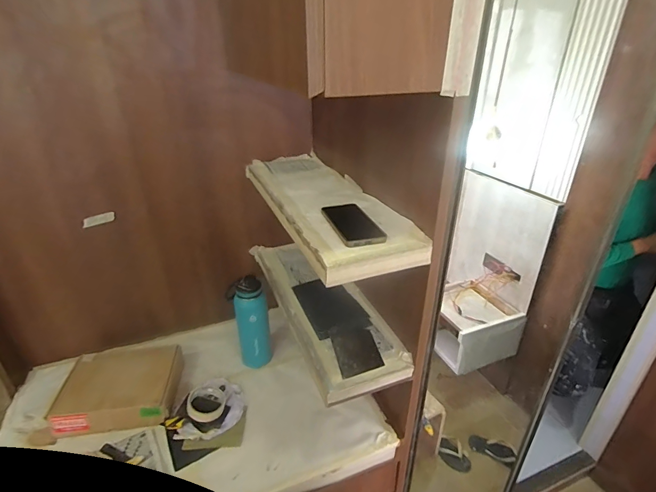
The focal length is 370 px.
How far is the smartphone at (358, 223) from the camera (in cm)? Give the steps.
Edge pixels: (321, 208), (385, 242)
Real span parallel to the image plane ≈ 13.9 cm
Apparent span = √((385 − 321)² + (242 − 208)²) = 72 px
Distance = focal length × real span / apparent span = 370 × 13.9 / 72 = 71.4 cm
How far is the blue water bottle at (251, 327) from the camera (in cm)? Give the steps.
Edge pixels: (241, 277), (263, 366)
Real span parallel to the image plane ≈ 26.1 cm
Apparent span = √((263 − 241)² + (366 − 277)²) = 92 px
Distance = focal length × real span / apparent span = 370 × 26.1 / 92 = 105.0 cm
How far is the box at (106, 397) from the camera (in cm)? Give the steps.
Edge pixels: (55, 397), (180, 381)
Real span parallel to the image plane ≈ 33.0 cm
Apparent span = √((180 − 55)² + (397 − 381)²) = 126 px
Distance = focal length × real span / apparent span = 370 × 33.0 / 126 = 96.9 cm
